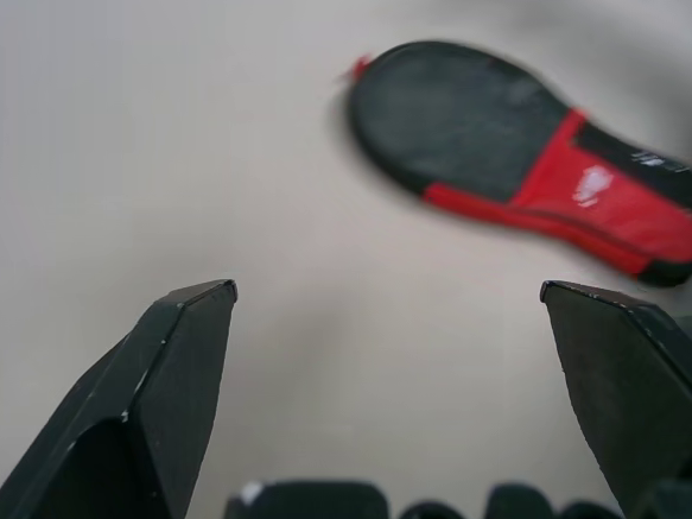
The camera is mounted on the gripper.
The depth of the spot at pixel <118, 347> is 6.8 cm.
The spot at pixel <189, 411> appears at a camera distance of 7.3 cm.
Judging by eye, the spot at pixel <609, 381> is 7.7 cm from the camera.
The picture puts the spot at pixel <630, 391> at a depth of 7.1 cm.
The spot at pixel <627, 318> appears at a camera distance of 7.3 cm.
